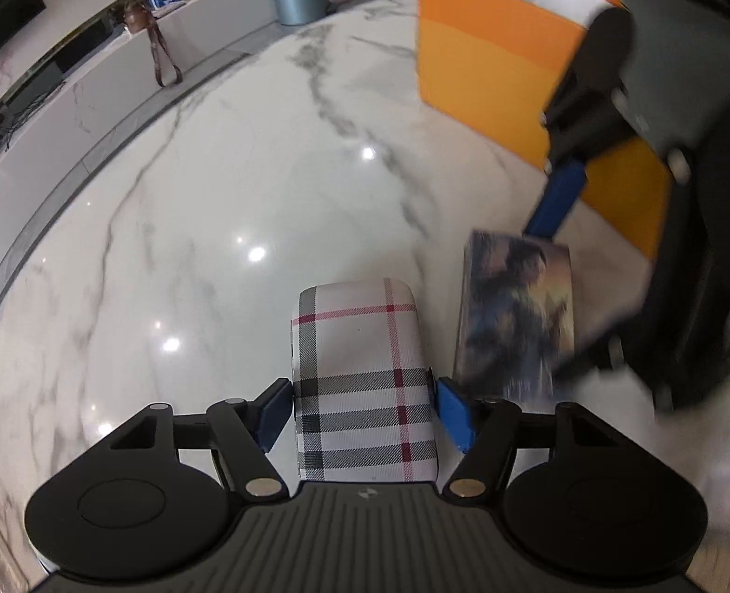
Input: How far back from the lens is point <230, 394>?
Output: About 19.3 cm
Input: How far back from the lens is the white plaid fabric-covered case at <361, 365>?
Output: About 14.7 cm
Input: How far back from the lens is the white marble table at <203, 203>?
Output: About 25.7 cm
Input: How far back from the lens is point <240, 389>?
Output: About 19.4 cm
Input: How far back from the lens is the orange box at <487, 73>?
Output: About 18.9 cm
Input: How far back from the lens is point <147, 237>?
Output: About 25.0 cm
